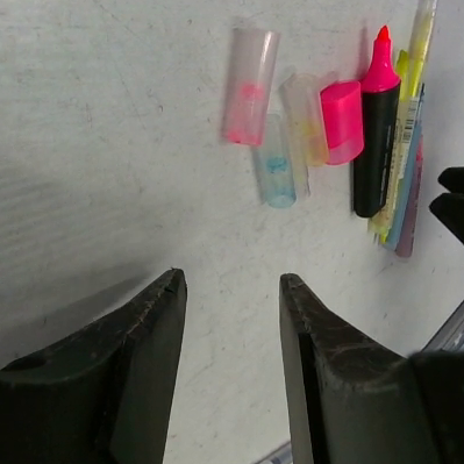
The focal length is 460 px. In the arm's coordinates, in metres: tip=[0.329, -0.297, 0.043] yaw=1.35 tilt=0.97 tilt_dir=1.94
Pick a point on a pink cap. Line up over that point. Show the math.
Pink cap: at (342, 97)
Going straight down, the gripper lands at: (176, 260)
Error right in the picture ≈ 0.084 m
Error up in the picture ≈ 0.051 m
Picture right, in the arm's axes = (cos(yaw), sin(yaw)) = (cos(1.35), sin(1.35)) = (0.219, 0.976)
Picture up, in the arm's axes = (-sin(yaw), cos(yaw)) = (-0.976, 0.219)
Move = error right × picture right + error up × picture up = 0.084 × (0.219, 0.976) + 0.051 × (-0.976, 0.219) = (-0.031, 0.093) m
New position = tip + move = (0.329, -0.297) + (-0.031, 0.093) = (0.298, -0.204) m
Distance to move = √((-0.031)² + 0.093²) = 0.098 m
Lined up to begin with (within 0.02 m)? 0.098 ≥ 0.02, so no
